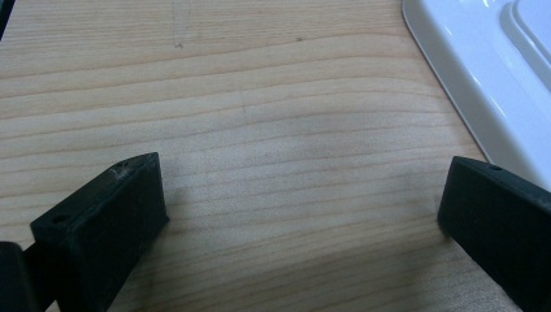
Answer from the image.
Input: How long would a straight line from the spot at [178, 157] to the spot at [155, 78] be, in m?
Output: 0.040
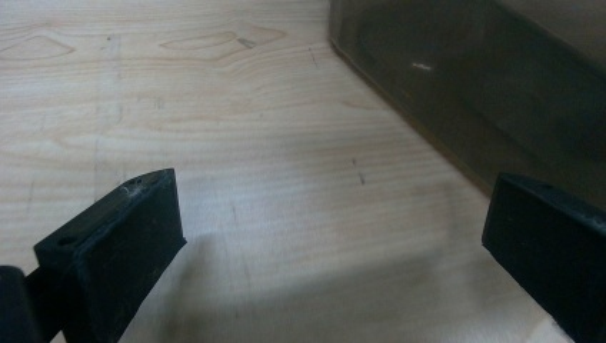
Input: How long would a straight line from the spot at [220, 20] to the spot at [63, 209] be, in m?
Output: 0.115
